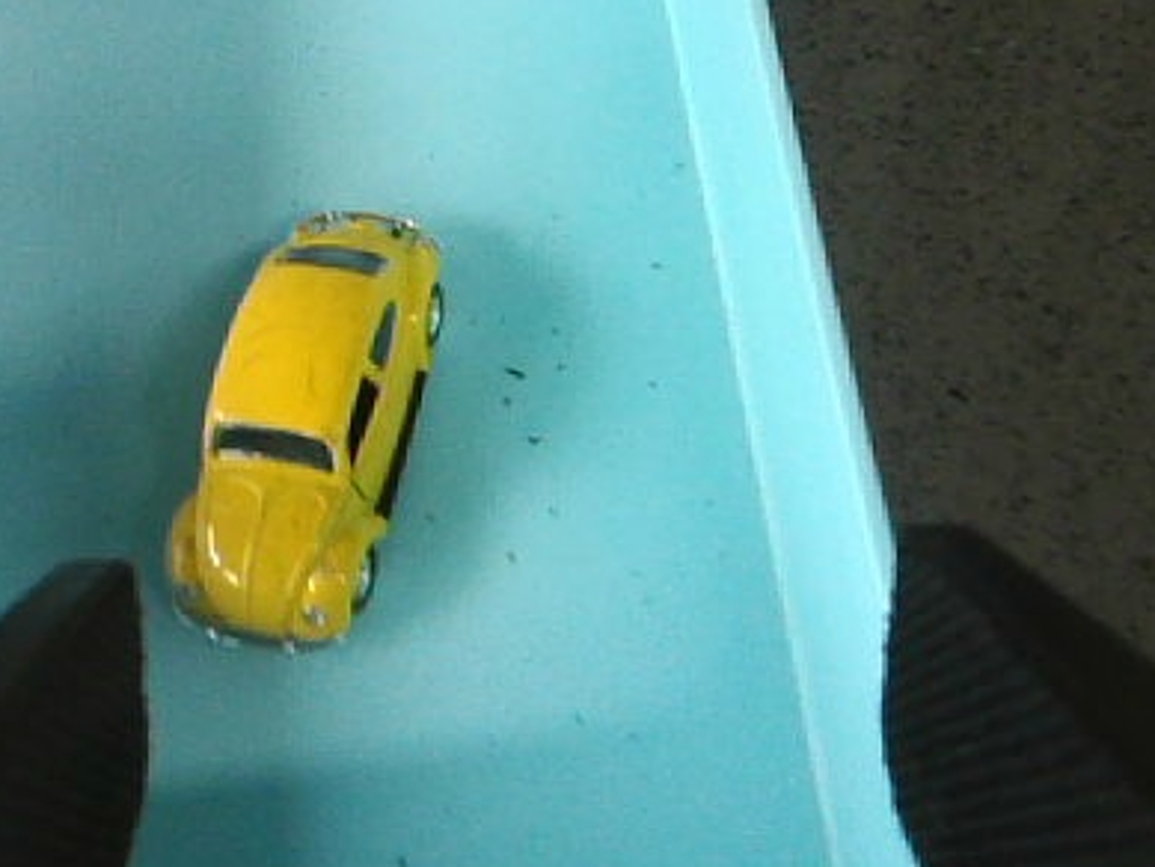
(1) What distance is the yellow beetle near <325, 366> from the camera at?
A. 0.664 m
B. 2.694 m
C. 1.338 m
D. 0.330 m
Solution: D
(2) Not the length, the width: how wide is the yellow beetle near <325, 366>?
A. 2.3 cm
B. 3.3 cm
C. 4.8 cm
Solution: C
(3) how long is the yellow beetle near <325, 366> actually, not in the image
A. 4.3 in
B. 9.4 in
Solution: A
